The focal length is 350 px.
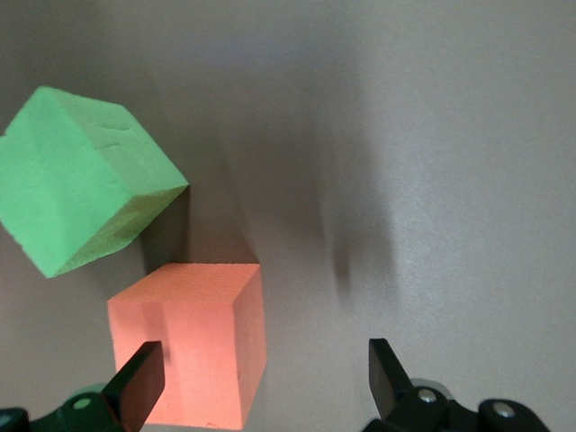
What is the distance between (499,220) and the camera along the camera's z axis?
0.181 metres

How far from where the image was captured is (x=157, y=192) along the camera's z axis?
164 mm

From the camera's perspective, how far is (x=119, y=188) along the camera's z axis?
0.471 feet

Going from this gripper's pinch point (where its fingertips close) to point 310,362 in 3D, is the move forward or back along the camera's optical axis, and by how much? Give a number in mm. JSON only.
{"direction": "forward", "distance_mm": 44}

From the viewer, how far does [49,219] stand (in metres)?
0.149

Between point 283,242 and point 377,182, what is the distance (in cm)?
6.1

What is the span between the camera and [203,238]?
0.204 meters

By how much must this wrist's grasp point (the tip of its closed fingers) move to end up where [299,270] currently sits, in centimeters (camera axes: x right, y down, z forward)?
(1.6, -2.9, 3.6)

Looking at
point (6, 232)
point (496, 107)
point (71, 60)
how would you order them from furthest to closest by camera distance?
point (6, 232) → point (71, 60) → point (496, 107)

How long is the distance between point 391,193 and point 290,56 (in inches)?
3.53

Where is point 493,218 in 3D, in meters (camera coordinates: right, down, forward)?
(0.107, 0.000, 0.181)

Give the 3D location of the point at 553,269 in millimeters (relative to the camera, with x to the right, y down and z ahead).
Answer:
(138, 27, 181)

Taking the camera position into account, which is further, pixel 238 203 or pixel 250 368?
pixel 238 203

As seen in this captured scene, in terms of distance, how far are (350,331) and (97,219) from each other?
14.4cm

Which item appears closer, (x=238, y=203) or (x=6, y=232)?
(x=238, y=203)

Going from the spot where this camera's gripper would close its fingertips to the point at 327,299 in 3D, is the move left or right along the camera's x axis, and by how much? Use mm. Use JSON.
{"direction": "right", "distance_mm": 32}

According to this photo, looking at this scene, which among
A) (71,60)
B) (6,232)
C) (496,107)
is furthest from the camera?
(6,232)

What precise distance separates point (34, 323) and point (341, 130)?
0.233 m

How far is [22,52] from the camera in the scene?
0.201 metres

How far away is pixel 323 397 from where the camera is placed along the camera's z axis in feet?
0.688

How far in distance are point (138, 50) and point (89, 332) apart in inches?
6.97

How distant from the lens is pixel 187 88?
0.629 ft

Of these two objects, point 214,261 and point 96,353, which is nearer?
point 214,261

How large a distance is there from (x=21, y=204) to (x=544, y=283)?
10.12 inches

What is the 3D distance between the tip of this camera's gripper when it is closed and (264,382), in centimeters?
6.5

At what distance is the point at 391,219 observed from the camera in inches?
7.41

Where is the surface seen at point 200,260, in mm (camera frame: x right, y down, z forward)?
(-53, 26, 207)
